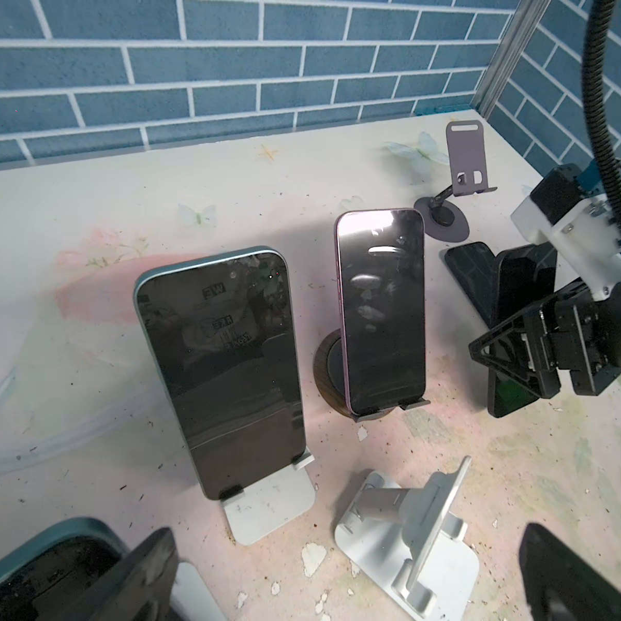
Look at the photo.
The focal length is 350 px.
How far past the fingertips, in the pointing direction, is the round wooden stand at column 326, row 371? Use a full sentence. Answer: Measured along the approach axis, the fingertips are short of the round wooden stand at column 326, row 371 by 21.3 cm.
Estimate how far the round wooden stand at column 326, row 371 sits to the left or right of the gripper tips. Use a full sentence. Answer: The horizontal offset in the image from the tool tip to the round wooden stand at column 326, row 371 is 2.0 cm left.
